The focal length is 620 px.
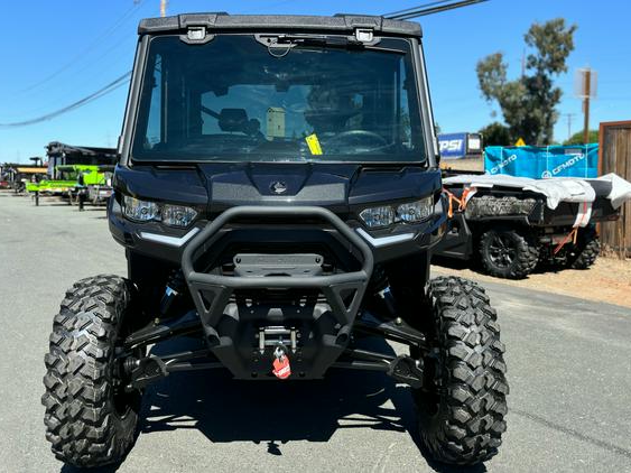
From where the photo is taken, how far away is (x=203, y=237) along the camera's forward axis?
2.97 meters

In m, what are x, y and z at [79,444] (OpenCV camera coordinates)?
(-1.19, 1.05, 3.09)

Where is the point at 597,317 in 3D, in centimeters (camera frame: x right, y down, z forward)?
(348, 100, 774)

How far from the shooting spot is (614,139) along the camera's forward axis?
13.1 meters

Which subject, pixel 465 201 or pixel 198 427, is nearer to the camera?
pixel 198 427

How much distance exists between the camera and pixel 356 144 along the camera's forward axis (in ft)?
12.0

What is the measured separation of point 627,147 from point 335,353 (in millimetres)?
11803

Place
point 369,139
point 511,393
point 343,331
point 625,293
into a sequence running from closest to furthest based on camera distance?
point 343,331
point 369,139
point 511,393
point 625,293

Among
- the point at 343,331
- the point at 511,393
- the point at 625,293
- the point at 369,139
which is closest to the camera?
the point at 343,331

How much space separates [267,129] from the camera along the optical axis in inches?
149

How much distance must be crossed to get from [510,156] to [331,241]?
1444 cm

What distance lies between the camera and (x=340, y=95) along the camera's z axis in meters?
3.78

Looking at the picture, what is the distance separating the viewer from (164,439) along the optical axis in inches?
150

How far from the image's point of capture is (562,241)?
34.6 feet

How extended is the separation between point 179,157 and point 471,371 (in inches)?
77.1

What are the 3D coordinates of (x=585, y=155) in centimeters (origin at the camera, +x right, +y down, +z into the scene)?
(619, -187, 1440)

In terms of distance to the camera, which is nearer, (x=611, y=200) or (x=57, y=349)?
(x=57, y=349)

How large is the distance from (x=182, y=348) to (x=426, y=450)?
276 centimetres

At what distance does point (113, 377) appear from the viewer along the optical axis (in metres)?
3.26

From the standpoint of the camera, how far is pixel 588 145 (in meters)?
14.6

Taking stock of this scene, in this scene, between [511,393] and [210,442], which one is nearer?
[210,442]

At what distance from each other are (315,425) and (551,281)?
774cm

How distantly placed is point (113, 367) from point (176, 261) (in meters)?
0.67
